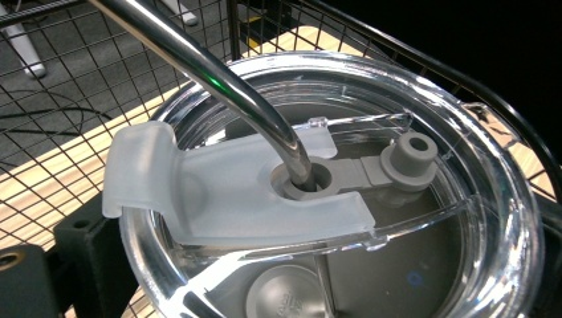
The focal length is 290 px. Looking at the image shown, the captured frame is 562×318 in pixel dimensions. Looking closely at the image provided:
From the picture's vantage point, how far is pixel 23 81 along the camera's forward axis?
1.202 m

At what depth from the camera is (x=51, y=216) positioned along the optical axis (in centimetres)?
23.6

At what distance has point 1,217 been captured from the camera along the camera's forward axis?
231mm

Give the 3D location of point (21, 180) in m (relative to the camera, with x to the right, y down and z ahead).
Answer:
(-0.229, 0.019, 0.252)

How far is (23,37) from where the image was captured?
4.293 feet

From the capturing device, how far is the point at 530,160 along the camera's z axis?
0.965ft

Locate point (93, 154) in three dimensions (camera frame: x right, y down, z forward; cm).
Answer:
(-17.8, -0.5, 27.1)

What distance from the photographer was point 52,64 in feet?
4.153

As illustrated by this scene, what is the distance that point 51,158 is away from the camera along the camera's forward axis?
0.878ft

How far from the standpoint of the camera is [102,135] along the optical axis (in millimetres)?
288

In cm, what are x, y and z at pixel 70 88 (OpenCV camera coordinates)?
(-88.3, -29.9, 119.7)

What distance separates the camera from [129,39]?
1.403 meters
